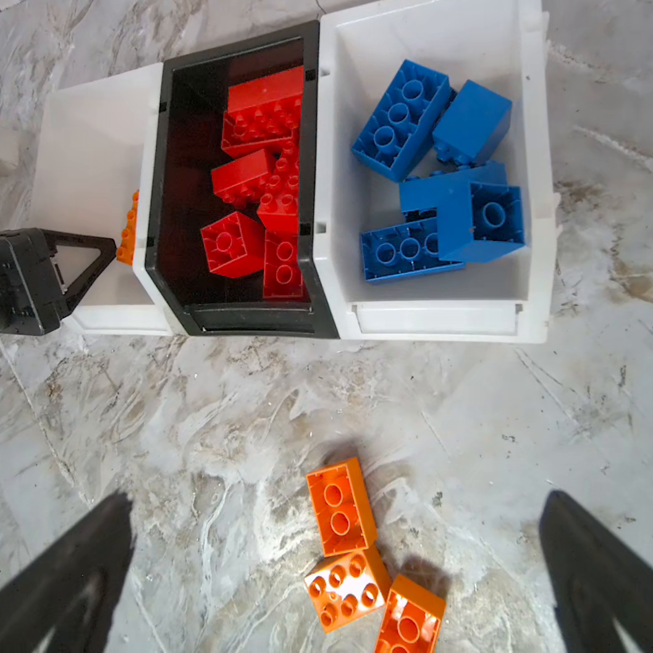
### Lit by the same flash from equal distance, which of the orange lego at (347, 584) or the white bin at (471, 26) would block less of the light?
the orange lego

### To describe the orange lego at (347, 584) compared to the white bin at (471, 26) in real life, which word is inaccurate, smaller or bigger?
bigger

